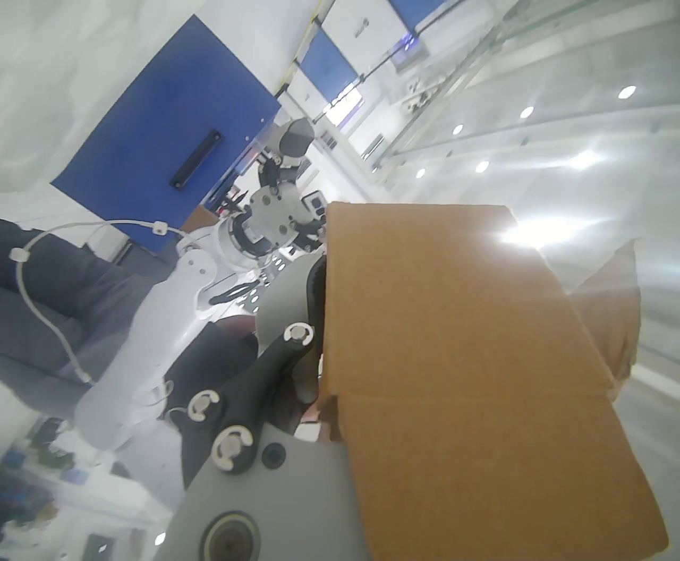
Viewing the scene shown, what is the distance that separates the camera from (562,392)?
2.49 inches

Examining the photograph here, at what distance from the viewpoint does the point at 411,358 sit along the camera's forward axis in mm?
66

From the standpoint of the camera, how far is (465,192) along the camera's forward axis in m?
4.778

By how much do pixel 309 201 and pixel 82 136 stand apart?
0.363m

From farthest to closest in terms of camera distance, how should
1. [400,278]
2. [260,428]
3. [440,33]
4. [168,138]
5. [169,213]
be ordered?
[440,33]
[169,213]
[168,138]
[400,278]
[260,428]

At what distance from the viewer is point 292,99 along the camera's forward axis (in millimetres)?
5349

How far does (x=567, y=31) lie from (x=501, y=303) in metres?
6.399

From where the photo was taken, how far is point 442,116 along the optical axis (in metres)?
5.546

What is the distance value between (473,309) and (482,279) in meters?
0.014

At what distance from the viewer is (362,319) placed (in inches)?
2.87

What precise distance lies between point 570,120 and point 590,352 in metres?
5.494

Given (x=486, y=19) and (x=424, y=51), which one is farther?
(x=424, y=51)

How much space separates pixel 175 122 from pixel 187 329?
1.204ft

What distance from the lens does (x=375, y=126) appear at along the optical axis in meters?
5.909

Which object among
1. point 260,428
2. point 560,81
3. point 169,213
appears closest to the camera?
point 260,428

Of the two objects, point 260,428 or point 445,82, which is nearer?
point 260,428

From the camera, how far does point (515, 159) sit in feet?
13.611

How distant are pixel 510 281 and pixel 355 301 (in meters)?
0.054

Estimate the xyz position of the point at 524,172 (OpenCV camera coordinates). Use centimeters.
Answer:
(317.2, -175.7, 399.3)

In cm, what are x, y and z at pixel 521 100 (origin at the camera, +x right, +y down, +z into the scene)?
(345.4, -324.4, 427.7)

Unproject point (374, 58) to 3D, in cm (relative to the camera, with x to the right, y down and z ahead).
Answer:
(66.0, -326.5, 359.0)

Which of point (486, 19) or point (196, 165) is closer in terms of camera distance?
point (196, 165)

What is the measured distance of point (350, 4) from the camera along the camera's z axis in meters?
3.052
